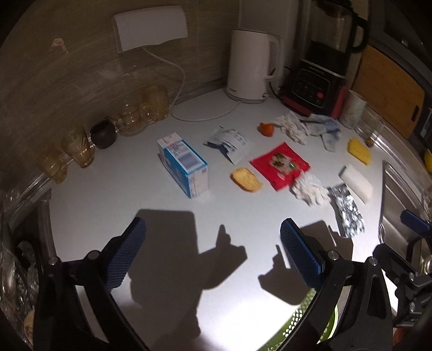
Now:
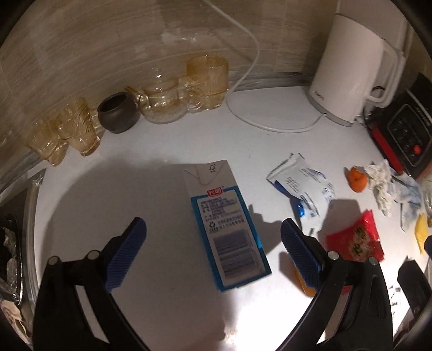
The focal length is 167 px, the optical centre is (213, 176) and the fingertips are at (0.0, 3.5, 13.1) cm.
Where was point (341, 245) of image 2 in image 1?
[264, 163]
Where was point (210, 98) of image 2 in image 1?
[160, 113]
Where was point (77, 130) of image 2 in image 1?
[78, 148]
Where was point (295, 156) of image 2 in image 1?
[219, 129]
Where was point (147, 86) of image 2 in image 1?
[120, 112]
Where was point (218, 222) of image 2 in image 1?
[177, 152]
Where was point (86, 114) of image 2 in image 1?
[83, 136]
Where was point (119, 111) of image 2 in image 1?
[104, 132]
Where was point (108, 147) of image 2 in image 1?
[100, 158]
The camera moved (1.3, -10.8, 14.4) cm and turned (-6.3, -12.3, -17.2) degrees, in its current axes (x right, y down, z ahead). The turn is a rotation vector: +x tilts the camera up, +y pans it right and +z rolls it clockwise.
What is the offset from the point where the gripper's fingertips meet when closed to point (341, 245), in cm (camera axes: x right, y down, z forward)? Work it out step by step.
In image 1: (264, 163)
Lens distortion: too large to triangulate
Estimated depth: about 15.4 cm
Right of the camera: about 16.7 cm
Down from the camera: about 9.1 cm
From the fingertips = (right, down, depth) - fingertips = (16.7, 9.1, 15.4) - (0.0, 3.5, 13.1) = (16.7, 5.6, 2.3) cm
If I closed now, would that point be between the fingertips? no
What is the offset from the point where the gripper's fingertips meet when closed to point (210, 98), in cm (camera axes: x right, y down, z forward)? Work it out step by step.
In image 1: (160, 113)
Lens distortion: too large to triangulate
Estimated depth: about 27.8 cm
Right of the camera: about -0.5 cm
Down from the camera: about -13.9 cm
From the fingertips = (right, down, depth) - fingertips = (-0.5, -13.9, 27.8) - (0.0, 3.5, 13.1) = (-0.5, -17.4, 14.7) cm
If I closed now, would that point be between the fingertips? no
